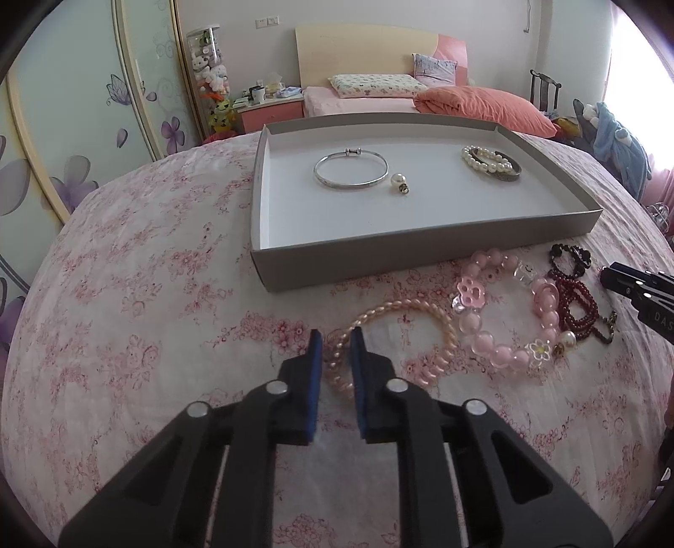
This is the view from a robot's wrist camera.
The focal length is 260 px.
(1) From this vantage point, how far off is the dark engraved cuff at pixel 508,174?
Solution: 0.218 meters.
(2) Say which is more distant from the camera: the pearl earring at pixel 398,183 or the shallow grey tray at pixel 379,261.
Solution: The pearl earring.
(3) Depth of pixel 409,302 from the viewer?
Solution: 0.142 meters.
